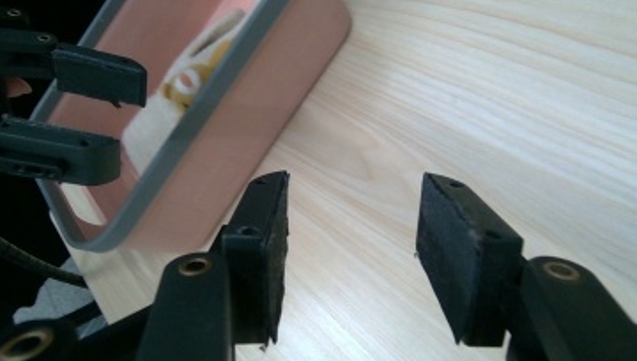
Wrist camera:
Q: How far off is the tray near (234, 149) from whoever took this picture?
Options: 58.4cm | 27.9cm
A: 27.9cm
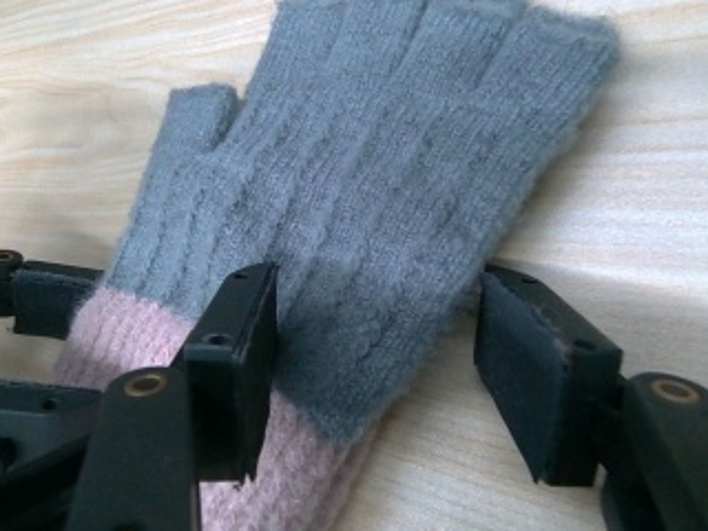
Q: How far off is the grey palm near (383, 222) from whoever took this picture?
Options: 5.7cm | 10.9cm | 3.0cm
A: 10.9cm
